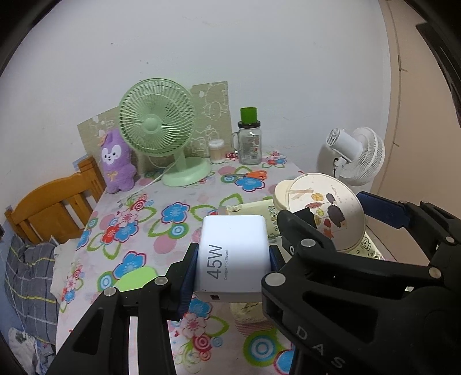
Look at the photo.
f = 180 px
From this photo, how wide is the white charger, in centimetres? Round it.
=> ~4 cm
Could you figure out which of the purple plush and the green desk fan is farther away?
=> the purple plush
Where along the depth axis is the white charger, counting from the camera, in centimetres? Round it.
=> ~10 cm
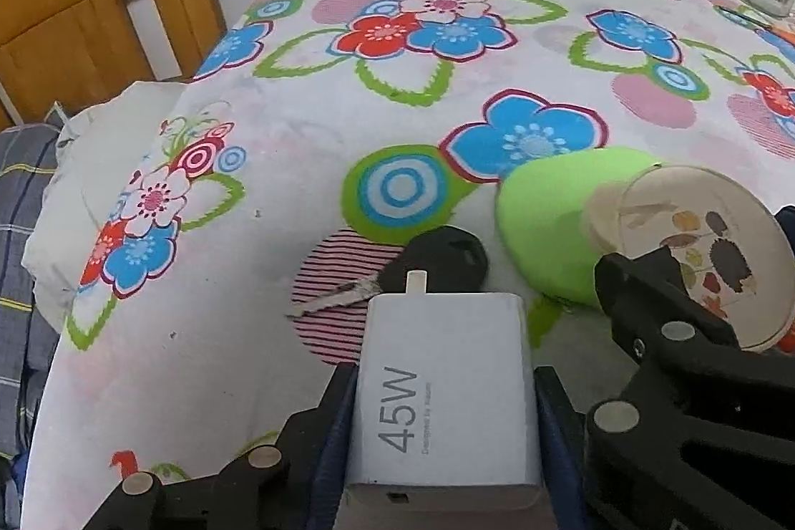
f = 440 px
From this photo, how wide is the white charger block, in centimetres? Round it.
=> ~4 cm
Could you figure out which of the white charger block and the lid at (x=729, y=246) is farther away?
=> the lid
